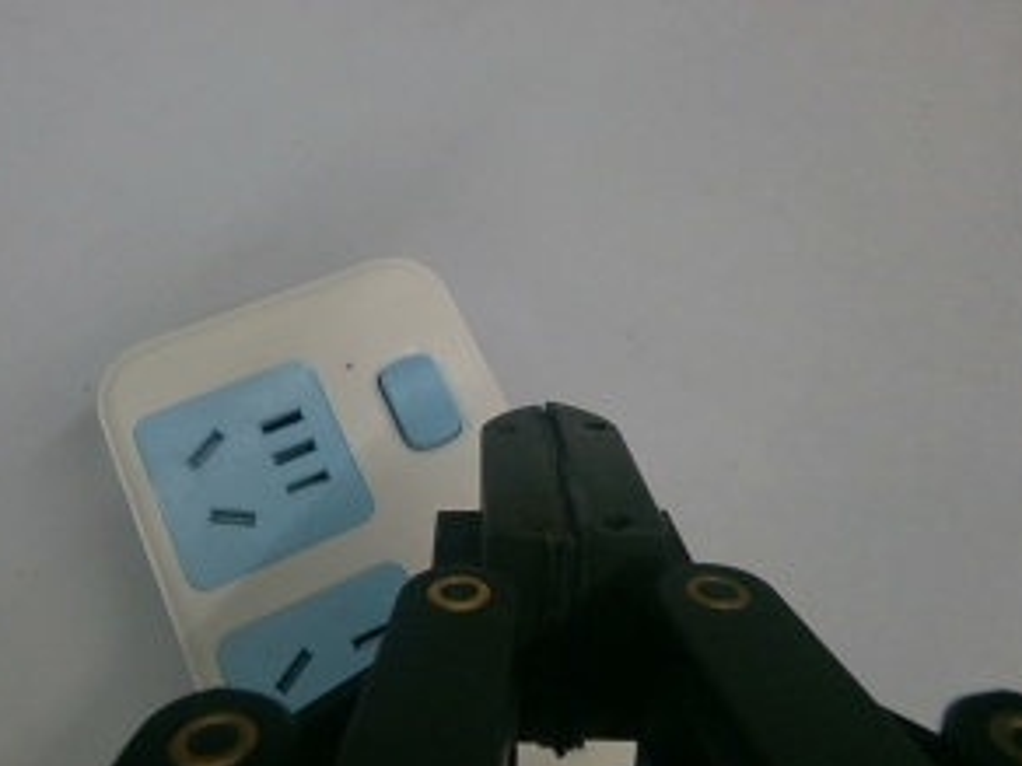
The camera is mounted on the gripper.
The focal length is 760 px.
Question: If the power strip were pushed directly away from the centre of the photo, which way would it move in the image, right or left?
Answer: Left

Question: A hand reaching in from which edge of the photo is more likely to knock the power strip, right or left?
Answer: Left

